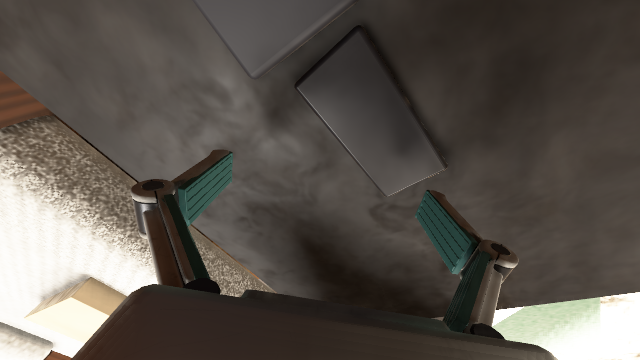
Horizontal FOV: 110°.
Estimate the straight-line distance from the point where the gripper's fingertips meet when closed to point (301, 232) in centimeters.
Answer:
11.7

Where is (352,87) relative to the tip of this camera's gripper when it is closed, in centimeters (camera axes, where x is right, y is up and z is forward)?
(1.6, 6.9, -1.3)

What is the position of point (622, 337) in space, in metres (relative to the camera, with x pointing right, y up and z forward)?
(2.179, -1.135, 1.635)

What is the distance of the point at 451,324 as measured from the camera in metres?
0.08

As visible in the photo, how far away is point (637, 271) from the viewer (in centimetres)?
23.5

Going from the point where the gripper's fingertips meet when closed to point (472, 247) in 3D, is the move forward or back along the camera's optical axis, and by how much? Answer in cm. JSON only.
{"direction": "back", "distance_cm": 5.2}

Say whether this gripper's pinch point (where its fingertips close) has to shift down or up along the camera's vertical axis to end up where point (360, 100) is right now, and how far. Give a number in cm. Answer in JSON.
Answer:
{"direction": "up", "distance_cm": 6.1}

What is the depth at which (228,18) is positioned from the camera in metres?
0.13

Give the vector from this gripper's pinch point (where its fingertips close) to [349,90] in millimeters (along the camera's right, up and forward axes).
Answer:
(14, 67, -12)

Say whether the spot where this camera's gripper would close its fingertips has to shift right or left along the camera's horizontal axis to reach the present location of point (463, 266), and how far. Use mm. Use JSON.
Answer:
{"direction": "right", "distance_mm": 77}

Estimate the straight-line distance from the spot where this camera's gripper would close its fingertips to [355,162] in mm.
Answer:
45

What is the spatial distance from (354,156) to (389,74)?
0.07 m

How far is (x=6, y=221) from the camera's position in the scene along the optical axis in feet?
1.77

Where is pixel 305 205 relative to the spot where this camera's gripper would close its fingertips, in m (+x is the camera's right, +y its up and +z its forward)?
(-0.022, -0.024, 0.070)

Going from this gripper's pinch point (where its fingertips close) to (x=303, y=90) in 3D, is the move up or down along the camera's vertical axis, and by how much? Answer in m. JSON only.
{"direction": "up", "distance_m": 0.069}

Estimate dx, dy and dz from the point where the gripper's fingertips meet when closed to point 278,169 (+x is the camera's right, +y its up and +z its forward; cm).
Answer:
(-4.7, 1.4, 4.7)

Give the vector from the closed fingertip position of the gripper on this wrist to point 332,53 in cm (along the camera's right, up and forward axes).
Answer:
(0.2, 8.7, -2.3)

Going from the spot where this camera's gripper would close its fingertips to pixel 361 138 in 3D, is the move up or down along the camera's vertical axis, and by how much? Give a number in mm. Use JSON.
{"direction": "up", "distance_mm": 37}

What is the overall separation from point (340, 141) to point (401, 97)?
0.06 m

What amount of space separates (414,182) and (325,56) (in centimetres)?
12.5
